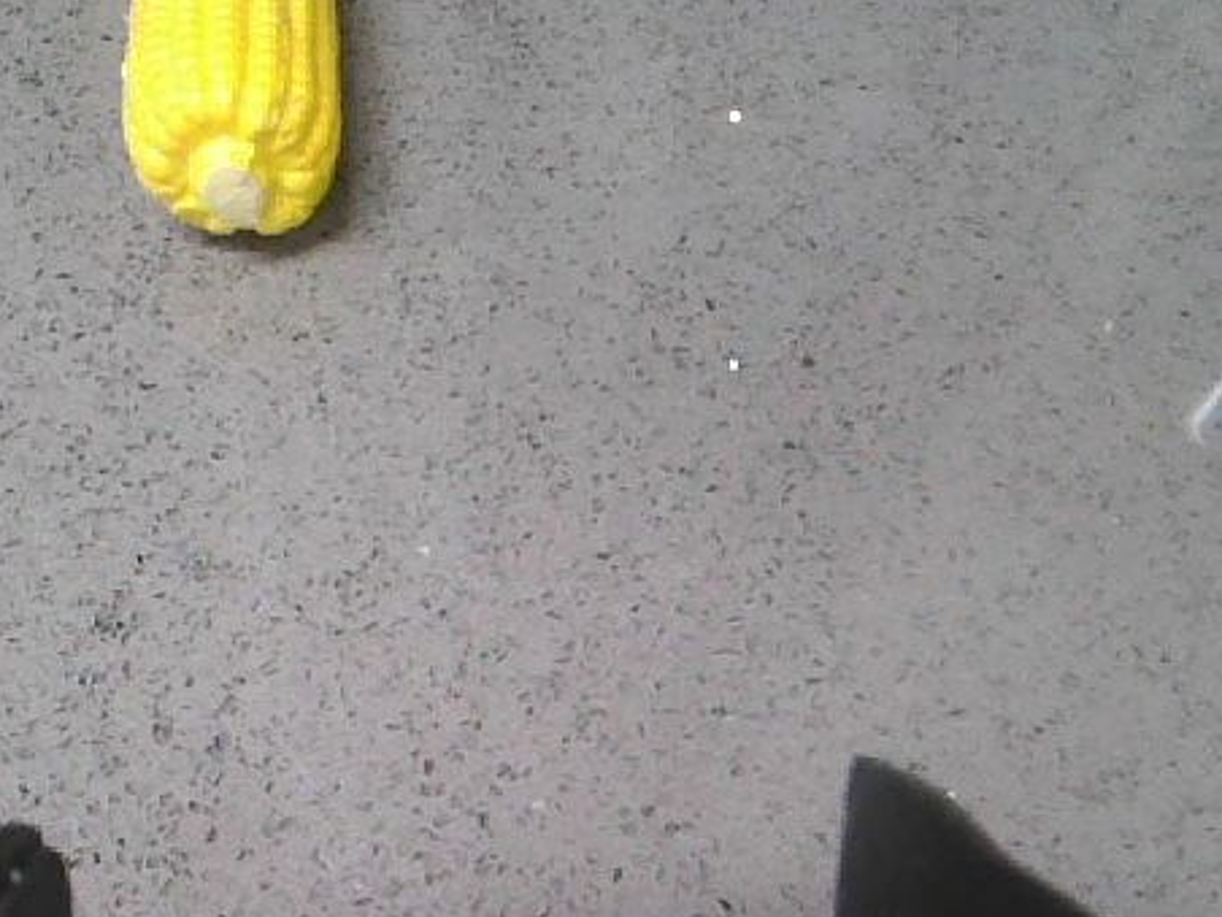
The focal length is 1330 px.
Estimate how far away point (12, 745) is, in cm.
26.0
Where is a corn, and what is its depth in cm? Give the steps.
Location: (233, 117)
Endpoints: (125, 82), (336, 82)
Apparent size = 336 - 125 = 211 px
Actual size ~ 4.8 cm
Depth = focal length * actual size / apparent size = 1330 * 4.8 / 211 = 30.3 cm
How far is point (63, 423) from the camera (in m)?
0.30
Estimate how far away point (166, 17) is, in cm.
30.2
